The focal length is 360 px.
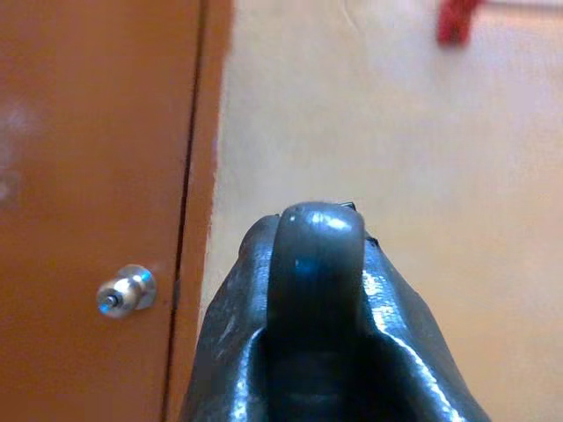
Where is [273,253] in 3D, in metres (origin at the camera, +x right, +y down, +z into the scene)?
(-0.001, 0.008, 0.062)

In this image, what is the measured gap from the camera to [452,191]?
428 millimetres

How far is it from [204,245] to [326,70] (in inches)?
10.66

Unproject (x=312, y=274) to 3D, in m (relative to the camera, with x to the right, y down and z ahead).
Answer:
(0.005, 0.011, 0.058)

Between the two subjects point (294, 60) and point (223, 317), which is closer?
point (223, 317)

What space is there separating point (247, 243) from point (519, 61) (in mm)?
493

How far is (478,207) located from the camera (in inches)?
16.77

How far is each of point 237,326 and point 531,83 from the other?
20.03 inches

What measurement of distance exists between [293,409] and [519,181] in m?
0.466

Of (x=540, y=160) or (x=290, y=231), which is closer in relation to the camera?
(x=290, y=231)

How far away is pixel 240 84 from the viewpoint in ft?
1.491

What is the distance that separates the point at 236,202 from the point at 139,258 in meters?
0.148

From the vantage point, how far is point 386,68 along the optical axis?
0.436 metres

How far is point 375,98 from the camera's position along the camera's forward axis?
17.20 inches

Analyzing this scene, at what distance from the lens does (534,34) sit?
0.427 metres

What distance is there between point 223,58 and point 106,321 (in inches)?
14.78

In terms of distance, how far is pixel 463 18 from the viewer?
0.429 m

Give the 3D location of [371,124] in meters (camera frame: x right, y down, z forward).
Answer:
(0.111, -0.101, 0.437)

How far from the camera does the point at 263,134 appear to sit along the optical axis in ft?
1.488

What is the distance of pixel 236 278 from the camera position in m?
0.071

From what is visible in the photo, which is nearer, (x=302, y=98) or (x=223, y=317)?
(x=223, y=317)
